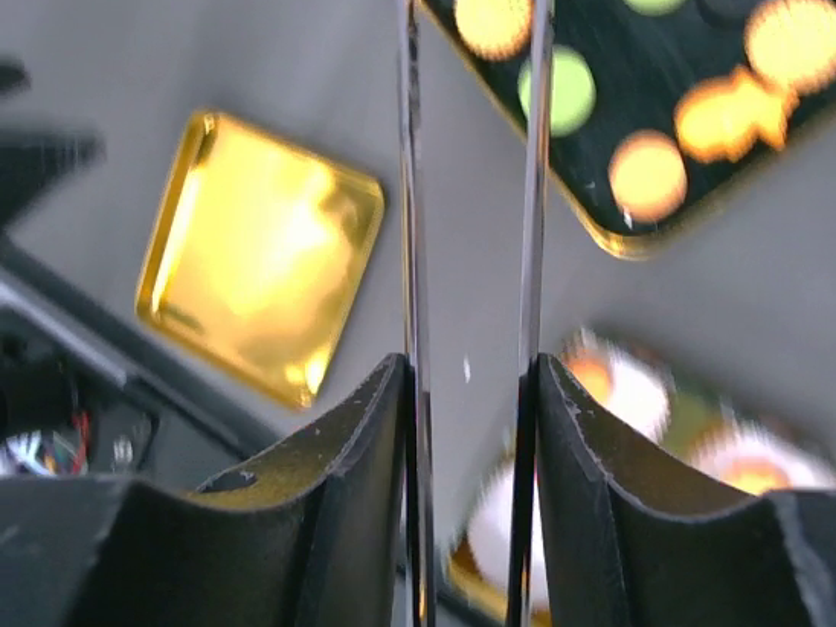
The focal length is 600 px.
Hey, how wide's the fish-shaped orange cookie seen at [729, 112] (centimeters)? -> 4.6
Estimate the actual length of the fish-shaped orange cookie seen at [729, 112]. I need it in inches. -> 2.6
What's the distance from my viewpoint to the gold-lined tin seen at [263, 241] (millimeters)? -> 441
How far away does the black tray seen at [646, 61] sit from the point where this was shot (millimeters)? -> 353
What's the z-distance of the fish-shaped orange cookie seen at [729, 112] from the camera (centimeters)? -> 32.6
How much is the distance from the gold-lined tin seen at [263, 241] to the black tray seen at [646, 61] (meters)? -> 0.292
